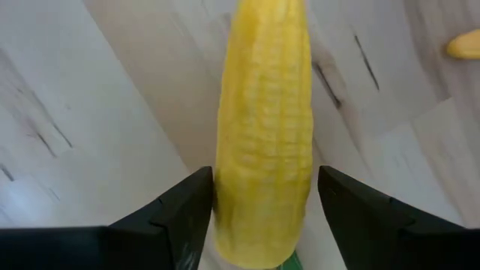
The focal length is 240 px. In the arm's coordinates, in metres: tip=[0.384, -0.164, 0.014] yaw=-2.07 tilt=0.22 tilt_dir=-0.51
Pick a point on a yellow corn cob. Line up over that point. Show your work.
Yellow corn cob: pixel (262, 135)
Spot straight below the gripper: (266, 178)
Offset right in the picture ≈ -0.004 m
Offset up in the picture ≈ 0.022 m
Picture right, in the arm's axes = (cos(yaw), sin(yaw)) = (cos(-2.07), sin(-2.07)) = (-0.479, -0.878)
Picture up, in the arm's axes = (-sin(yaw), cos(yaw)) = (0.878, -0.479)
Move = offset right * picture right + offset up * picture up = -0.004 * (-0.479, -0.878) + 0.022 * (0.878, -0.479) = (0.021, -0.007) m
Target = tip + move = (0.384, -0.164) + (0.021, -0.007) = (0.405, -0.171) m
Length of the move = sqrt(0.021^2 + (-0.007)^2) = 0.022 m
Lined up before the move (within 0.02 m)? 0.022 >= 0.02, so no
